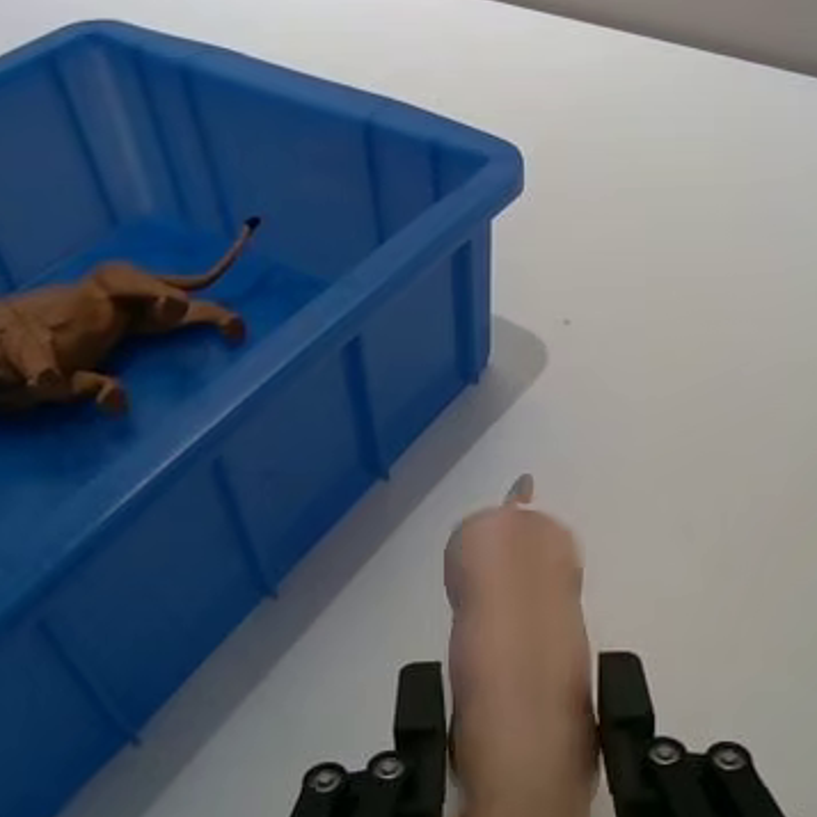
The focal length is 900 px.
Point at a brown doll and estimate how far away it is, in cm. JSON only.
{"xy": [33, 339], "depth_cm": 25.7}
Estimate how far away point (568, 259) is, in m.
0.330
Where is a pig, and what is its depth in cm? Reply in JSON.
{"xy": [518, 616], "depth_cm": 17.3}
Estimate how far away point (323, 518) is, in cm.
24.1
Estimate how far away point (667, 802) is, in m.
0.142
